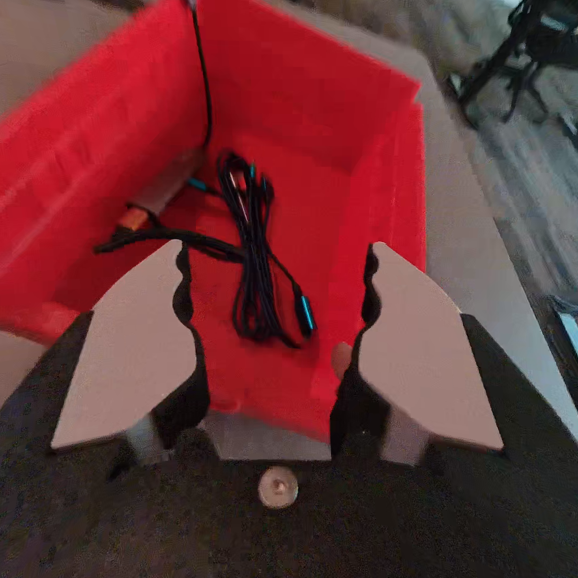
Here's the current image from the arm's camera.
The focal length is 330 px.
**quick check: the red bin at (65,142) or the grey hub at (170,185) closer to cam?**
red bin

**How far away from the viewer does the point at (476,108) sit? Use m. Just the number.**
2.176

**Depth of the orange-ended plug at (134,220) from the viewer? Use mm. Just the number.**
232

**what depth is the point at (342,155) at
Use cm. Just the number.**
34.1

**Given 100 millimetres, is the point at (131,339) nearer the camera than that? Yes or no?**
yes

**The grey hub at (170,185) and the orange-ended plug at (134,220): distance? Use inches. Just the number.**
1.8

